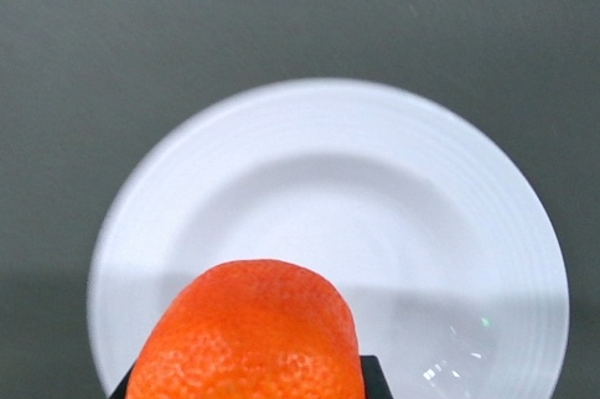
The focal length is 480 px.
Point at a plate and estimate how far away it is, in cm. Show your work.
Position in the image: (350, 180)
Endpoints: (105, 219), (565, 280)
Size in pixels = √((565 - 105)² + (280 - 219)²) = 464 px
True size ≈ 21.4 cm
Distance from the camera = focal length · true size / size in pixels = 480 · 21.4 / 464 = 22.1 cm
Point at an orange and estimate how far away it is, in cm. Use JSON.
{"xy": [244, 398], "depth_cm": 10.7}
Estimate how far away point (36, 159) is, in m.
0.248
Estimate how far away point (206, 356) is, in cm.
11.1
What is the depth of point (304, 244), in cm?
24.1
